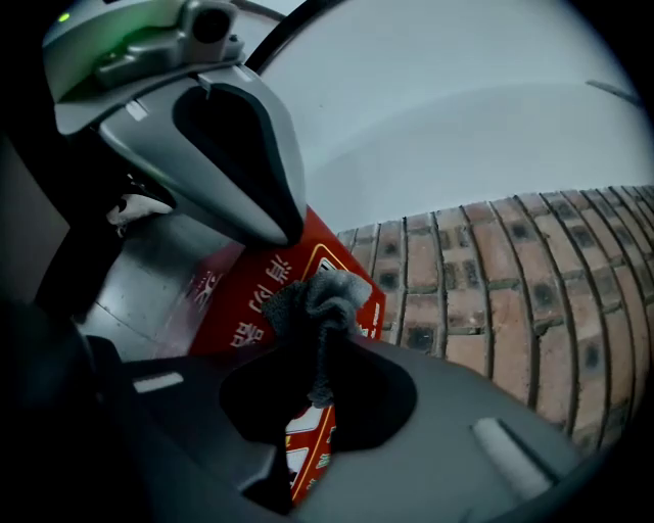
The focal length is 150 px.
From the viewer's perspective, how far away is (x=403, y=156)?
238mm

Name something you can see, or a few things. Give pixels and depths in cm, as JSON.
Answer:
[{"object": "bunched grey cloth", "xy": [316, 302], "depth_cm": 11.2}]

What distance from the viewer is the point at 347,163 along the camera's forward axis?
28.3cm

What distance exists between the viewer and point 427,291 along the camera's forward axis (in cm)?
20.3

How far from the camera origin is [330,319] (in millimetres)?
106

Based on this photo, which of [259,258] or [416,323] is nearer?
[259,258]

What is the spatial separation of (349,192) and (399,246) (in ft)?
0.52

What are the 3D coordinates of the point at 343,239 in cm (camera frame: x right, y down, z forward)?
(5.1, -4.4, 40.3)

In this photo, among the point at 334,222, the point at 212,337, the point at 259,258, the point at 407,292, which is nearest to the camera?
the point at 212,337

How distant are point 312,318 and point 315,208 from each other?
1.118 feet

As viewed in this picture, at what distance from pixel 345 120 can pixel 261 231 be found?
0.45 meters

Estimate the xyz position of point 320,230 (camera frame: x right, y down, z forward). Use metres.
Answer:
(-0.003, -0.022, 0.131)

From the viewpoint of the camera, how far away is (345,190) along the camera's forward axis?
33.0cm

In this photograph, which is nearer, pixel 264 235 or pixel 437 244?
pixel 264 235

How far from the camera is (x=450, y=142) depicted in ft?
0.62

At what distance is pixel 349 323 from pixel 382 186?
0.29 meters

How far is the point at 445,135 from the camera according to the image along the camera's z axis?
0.607 feet

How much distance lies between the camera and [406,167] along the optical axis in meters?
0.25
